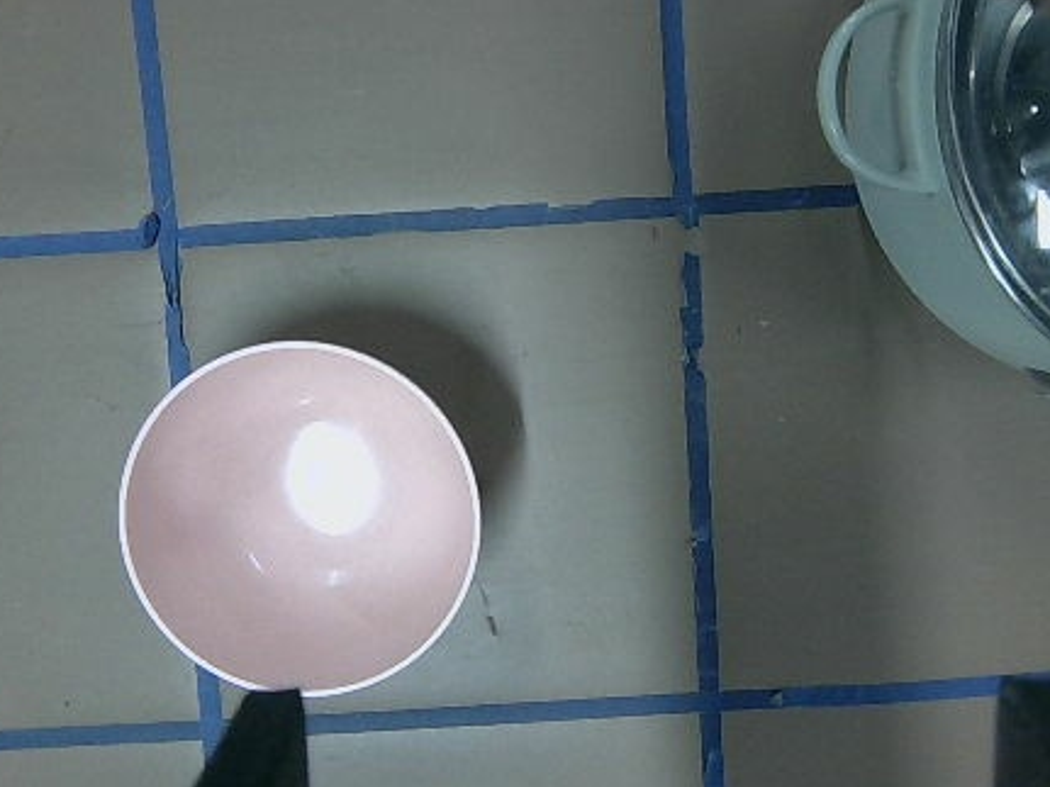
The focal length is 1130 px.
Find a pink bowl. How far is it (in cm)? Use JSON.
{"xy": [295, 488], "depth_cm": 52.8}
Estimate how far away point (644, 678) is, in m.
0.543
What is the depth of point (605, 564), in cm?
53.7
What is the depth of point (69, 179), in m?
0.519
